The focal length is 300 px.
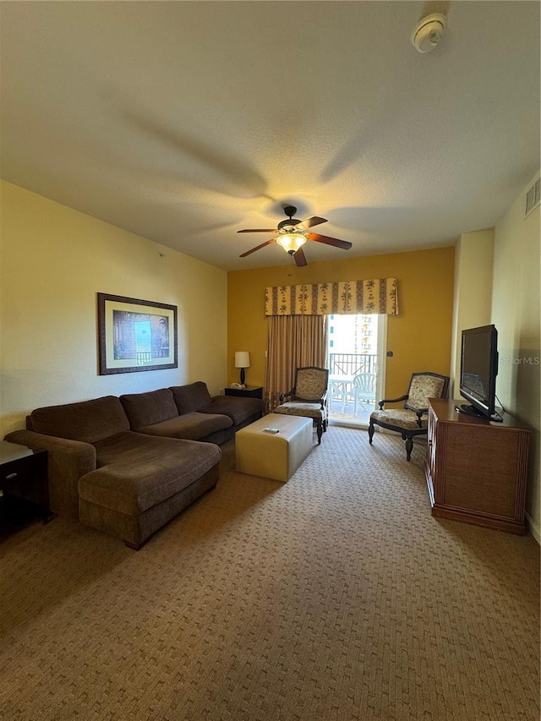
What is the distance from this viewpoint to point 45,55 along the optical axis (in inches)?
55.4

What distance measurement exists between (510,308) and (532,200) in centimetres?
93

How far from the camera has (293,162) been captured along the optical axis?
221cm

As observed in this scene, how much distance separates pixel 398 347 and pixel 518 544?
2866 mm

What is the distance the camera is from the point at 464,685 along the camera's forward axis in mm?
1248

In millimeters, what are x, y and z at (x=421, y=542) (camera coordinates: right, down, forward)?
(1078, 1298, 2127)

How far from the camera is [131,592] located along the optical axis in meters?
1.69

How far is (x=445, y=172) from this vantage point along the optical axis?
2318 mm

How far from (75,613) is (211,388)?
394 centimetres

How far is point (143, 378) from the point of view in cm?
402

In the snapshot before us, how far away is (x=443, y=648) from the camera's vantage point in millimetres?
1400

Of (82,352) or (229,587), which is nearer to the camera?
(229,587)

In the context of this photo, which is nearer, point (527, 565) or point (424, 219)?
point (527, 565)

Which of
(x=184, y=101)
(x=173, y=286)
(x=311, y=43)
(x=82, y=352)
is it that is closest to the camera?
(x=311, y=43)

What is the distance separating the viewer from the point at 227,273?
224 inches

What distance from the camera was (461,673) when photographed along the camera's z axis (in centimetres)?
130

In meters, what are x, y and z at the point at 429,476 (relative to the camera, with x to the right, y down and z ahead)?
(1.50, 1.09, 2.80)

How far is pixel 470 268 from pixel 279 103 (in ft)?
10.1

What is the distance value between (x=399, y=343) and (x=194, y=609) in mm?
4095

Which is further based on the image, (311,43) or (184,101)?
(184,101)

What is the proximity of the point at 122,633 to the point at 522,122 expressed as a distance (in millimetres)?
3559

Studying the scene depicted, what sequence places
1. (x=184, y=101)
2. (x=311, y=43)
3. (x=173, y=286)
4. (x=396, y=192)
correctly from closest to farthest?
(x=311, y=43) < (x=184, y=101) < (x=396, y=192) < (x=173, y=286)

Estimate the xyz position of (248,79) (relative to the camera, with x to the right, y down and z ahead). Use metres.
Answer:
(-0.11, -1.43, 1.52)
